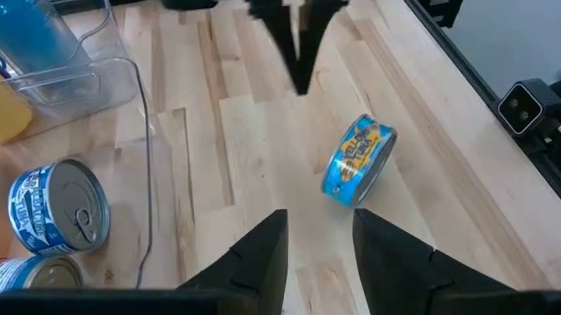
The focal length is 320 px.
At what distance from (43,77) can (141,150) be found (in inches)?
4.64

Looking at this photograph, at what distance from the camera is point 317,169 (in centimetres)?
35.4

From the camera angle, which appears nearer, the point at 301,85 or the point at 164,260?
the point at 301,85

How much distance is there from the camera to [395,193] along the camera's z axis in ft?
1.082

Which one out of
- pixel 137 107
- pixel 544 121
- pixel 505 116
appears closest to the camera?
pixel 544 121

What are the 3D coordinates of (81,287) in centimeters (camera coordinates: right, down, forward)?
(-17.6, 11.5, 28.8)

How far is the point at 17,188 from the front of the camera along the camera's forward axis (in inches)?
10.39

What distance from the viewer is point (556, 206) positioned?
306mm

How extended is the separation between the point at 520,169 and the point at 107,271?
1.415 ft

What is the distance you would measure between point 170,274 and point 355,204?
0.186m

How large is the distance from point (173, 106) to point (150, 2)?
264 millimetres

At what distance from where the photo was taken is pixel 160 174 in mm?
368

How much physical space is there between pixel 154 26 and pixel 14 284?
428 millimetres

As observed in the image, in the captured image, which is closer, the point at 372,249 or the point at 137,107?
the point at 372,249

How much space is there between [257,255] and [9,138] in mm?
468

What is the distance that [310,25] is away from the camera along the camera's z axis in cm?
24.4

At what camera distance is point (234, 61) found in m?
0.467

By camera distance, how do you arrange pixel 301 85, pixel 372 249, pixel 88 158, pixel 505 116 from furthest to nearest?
pixel 88 158 > pixel 505 116 > pixel 301 85 > pixel 372 249

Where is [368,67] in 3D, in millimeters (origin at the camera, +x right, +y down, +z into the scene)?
(120, -122, 438)

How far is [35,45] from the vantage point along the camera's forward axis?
363 millimetres

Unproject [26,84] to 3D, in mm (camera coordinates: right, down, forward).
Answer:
(-263, -76, 345)

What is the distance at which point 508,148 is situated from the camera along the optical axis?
0.348 m
